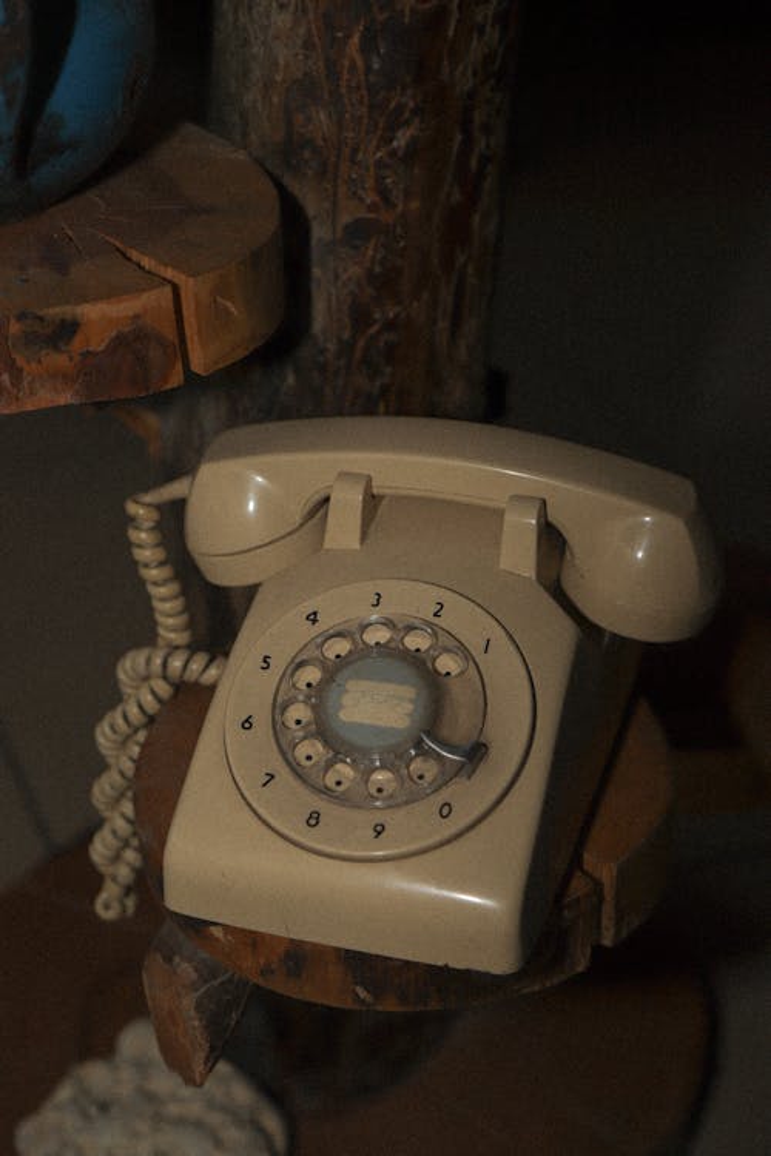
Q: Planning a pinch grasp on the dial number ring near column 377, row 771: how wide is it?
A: 11 centimeters
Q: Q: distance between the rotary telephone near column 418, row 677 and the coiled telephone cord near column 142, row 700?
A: 18 centimeters
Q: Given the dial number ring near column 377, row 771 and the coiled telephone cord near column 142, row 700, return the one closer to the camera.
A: the dial number ring
